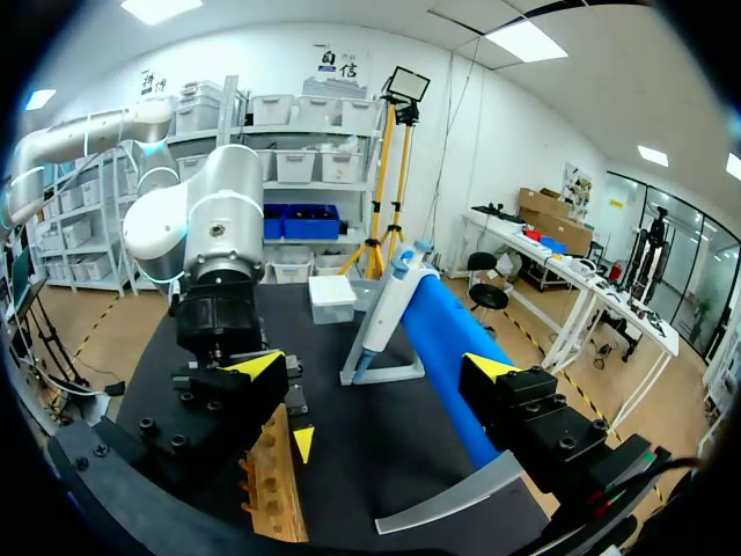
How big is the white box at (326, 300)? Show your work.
Actual size ≈ 10.7 cm
Edges: (310, 300), (356, 300)
Size in pixels = 356 − 310 = 46 px
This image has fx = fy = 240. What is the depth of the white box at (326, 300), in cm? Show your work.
Distance = focal length × actual size / size in pixels = 240 × 10.7 / 46 = 55.8 cm
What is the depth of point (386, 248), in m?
2.43
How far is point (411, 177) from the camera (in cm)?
234.4
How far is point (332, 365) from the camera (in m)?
0.46
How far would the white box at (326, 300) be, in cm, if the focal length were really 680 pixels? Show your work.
Distance = focal length × actual size / size in pixels = 680 × 10.7 / 46 = 158.2 cm
